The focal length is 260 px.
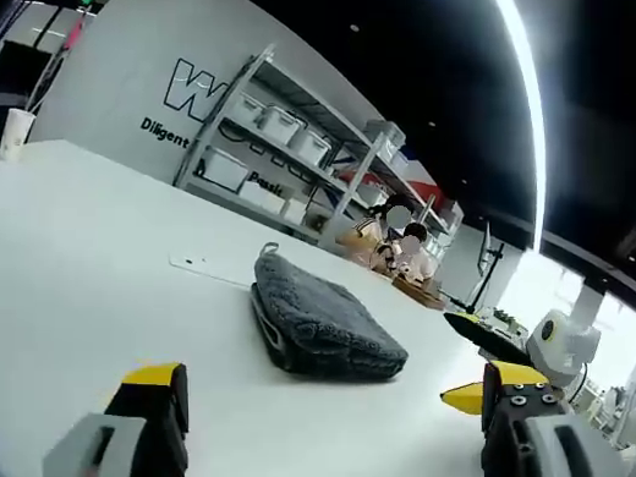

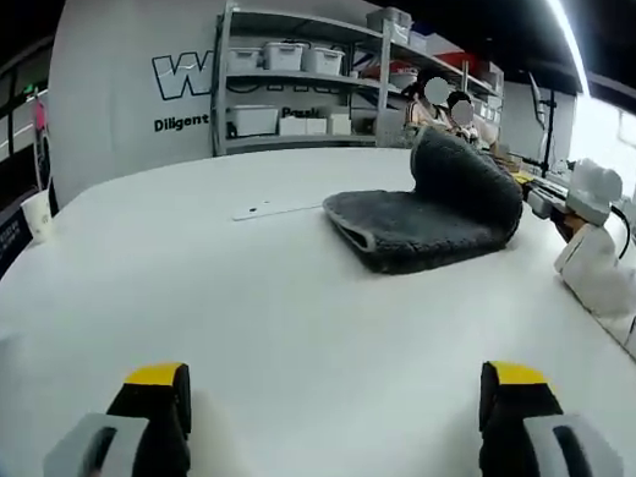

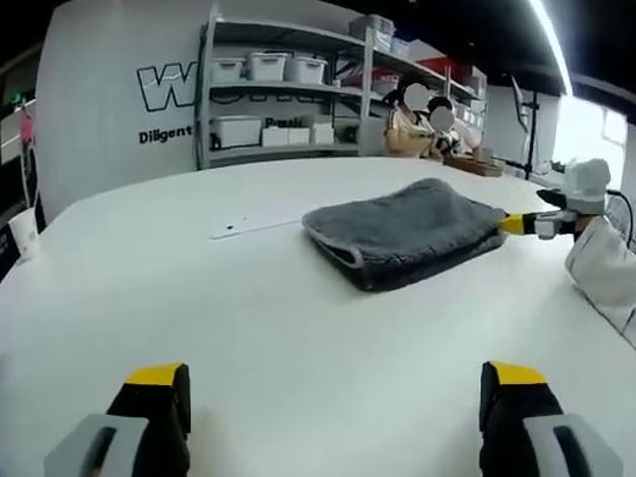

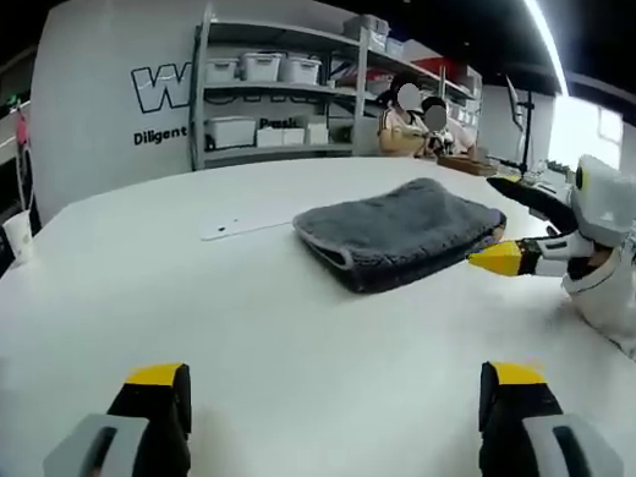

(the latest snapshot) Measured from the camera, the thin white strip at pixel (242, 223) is 0.38 m away.
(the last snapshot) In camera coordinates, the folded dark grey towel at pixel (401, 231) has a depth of 0.29 m.
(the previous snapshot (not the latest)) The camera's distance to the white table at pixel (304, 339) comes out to 0.18 m.
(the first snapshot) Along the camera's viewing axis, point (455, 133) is 3.01 m out.
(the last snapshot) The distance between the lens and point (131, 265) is 0.26 m.
